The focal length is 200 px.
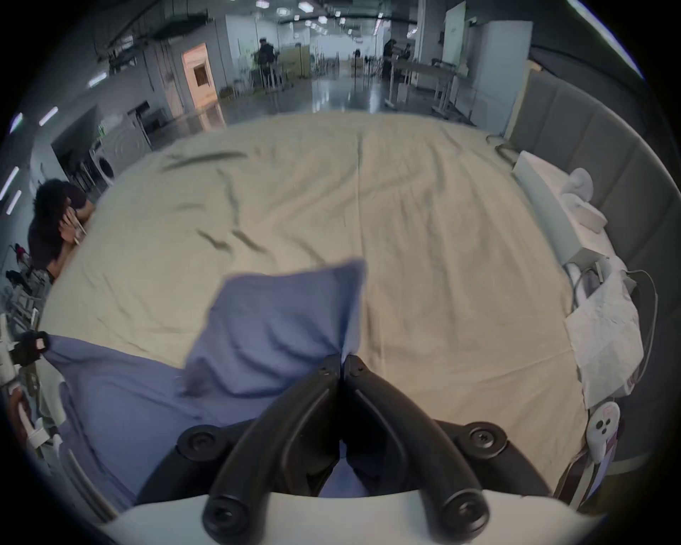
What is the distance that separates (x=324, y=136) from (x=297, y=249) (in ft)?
1.077

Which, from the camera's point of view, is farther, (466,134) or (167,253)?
(466,134)

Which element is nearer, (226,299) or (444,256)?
(226,299)

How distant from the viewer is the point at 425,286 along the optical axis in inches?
7.85

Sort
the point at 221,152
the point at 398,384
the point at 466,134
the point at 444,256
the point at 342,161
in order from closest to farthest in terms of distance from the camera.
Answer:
the point at 398,384 → the point at 444,256 → the point at 342,161 → the point at 221,152 → the point at 466,134

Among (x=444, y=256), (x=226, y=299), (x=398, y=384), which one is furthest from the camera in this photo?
(x=444, y=256)

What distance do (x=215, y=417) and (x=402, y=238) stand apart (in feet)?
0.887

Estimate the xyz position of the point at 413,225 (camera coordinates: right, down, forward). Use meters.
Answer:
(0.093, -0.060, 0.242)

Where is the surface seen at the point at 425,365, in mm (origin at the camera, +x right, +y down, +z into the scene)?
(76, 84, 160)

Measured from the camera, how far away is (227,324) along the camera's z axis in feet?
0.575

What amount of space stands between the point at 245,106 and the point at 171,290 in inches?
177.63

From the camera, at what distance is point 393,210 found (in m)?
0.256

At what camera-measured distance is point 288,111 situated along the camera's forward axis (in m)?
2.254

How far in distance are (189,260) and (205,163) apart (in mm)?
320

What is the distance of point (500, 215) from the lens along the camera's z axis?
259 millimetres

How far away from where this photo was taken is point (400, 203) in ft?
0.866

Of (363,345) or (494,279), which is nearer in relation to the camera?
(363,345)

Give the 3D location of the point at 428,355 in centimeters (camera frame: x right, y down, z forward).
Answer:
(8.0, 7.6, 16.4)

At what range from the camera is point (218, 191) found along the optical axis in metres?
0.297

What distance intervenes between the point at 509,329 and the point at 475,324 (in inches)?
1.96

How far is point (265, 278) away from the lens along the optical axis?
0.676 ft

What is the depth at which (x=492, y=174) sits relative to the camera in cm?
32.8

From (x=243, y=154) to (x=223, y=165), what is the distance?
54 millimetres
